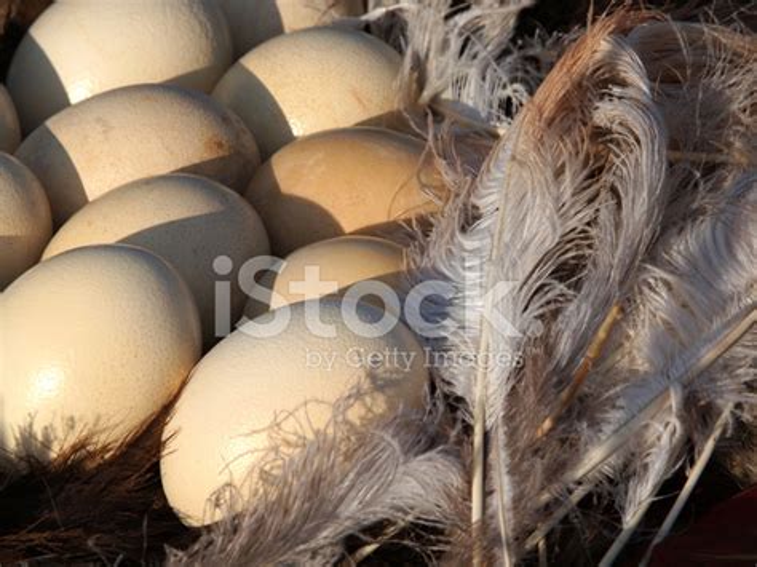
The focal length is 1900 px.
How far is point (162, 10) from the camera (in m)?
1.205
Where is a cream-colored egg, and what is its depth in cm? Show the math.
Pixel: (280, 395)
Opposite edges: (162, 465), (404, 328)
Span in pixels = sqrt((404 - 162)^2 + (465 - 328)^2) = 278 px
Actual span: about 13.5 cm
Depth = focal length * actual span / span in pixels = 1900 * 13.5 / 278 = 92.3 cm
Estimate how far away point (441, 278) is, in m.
0.995
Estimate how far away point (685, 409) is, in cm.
93.5
